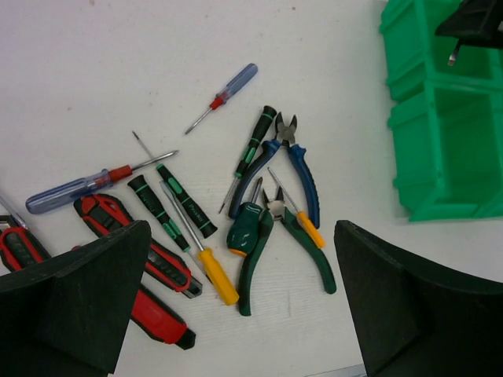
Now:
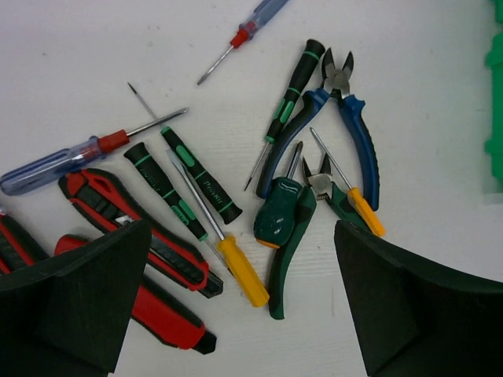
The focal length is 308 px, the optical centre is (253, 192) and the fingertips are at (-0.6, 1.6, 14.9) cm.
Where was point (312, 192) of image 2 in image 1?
[270, 214]
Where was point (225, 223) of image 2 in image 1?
[204, 237]
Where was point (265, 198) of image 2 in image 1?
[235, 218]
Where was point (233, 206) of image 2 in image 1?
[211, 225]
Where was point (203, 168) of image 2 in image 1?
[188, 195]
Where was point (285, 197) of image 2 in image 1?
[250, 216]
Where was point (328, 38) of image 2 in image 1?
[278, 105]
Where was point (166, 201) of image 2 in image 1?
[158, 220]
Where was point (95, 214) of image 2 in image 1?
[102, 229]
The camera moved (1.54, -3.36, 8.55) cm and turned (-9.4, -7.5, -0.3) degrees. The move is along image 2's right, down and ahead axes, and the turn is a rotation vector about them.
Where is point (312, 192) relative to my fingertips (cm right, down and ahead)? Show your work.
In image 1: (270, 214)
Lens distortion: small
Corrected for the turn = (270, 214) rotated by (9.4, 7.5, 0.3) degrees = (311, 163)
Shift in y = 163 - 192 = -29 px
Pixels from centre = 163 - 192 = -29 px
Depth = (focal length * move down - pixels from centre * move ahead) / shift = (308 * (-3.36) - (-29) * 8.55) / (-29) = (-1034.88 - (-247.95)) / (-29) = -786.93 / (-29) = 27.1 cm
Right of the camera = (x - centre x) * depth / focal length = (312 - 253) * 27.1 / 308 = 5.2 cm
Down from the camera = (y - centre y) * depth / focal length = (192 - 192) * 27.1 / 308 = 0.0 cm
From the fingertips = (right, down, depth) - fingertips = (5.2, 0.0, 27.1) - (-0.6, 1.6, 14.9) = (5.8, -1.6, 12.2) cm
If I closed now, would that point be between the fingertips? no
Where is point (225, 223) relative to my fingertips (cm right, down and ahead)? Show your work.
In image 1: (204, 237)
Lens distortion: small
Corrected for the turn = (204, 237) rotated by (9.4, 7.5, 0.3) degrees = (245, 186)
Shift in y = 186 - 223 = -37 px
Pixels from centre = 186 - 192 = -6 px
Depth = (focal length * move down - pixels from centre * move ahead) / shift = (308 * (-3.36) - (-6) * 8.55) / (-37) = (-1034.88 - (-51.3)) / (-37) = -983.58 / (-37) = 26.6 cm
Right of the camera = (x - centre x) * depth / focal length = (225 - 253) * 26.6 / 308 = -2.4 cm
Down from the camera = (y - centre y) * depth / focal length = (223 - 192) * 26.6 / 308 = 2.7 cm
From the fingertips = (right, down, depth) - fingertips = (-2.4, 2.7, 26.6) - (-0.6, 1.6, 14.9) = (-1.8, 1.1, 11.7) cm
If I closed now, would that point be between the fingertips? no
